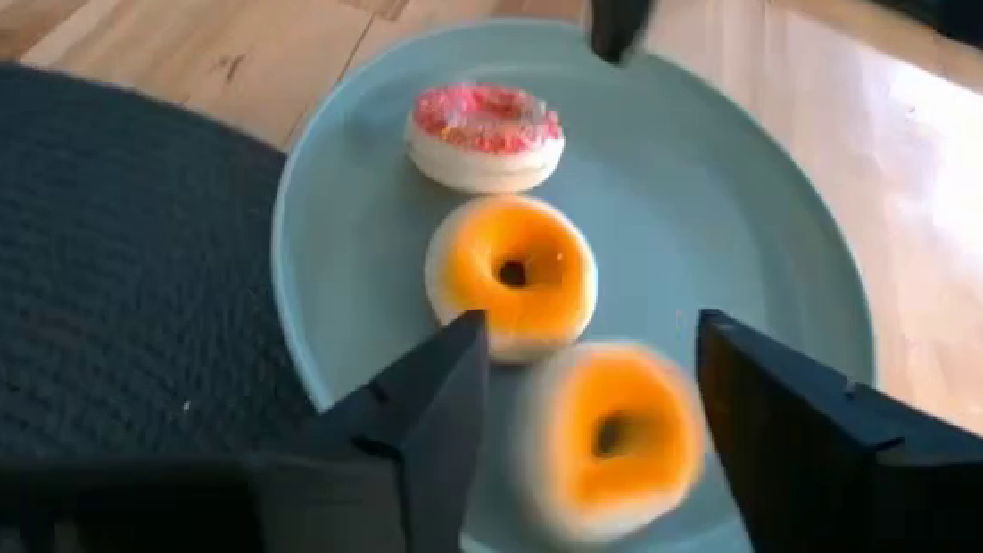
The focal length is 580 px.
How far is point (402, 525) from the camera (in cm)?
6.1
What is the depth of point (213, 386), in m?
0.13
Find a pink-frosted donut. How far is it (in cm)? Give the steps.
Position in the image: (484, 131)
Edge pixels: (407, 138), (562, 138)
Apparent span = 562 - 407 = 155 px
Real span ≈ 4.6 cm
Distance from the camera = focal length × real span / apparent span = 580 × 4.6 / 155 = 17.2 cm
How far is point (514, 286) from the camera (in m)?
0.16
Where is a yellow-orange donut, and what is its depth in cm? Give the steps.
Position in the image: (511, 266)
Edge pixels: (441, 226), (585, 326)
Apparent span = √((585 - 441)² + (326 - 226)²) = 175 px
Real span ≈ 4.7 cm
Distance from the camera = focal length × real span / apparent span = 580 × 4.7 / 175 = 15.6 cm
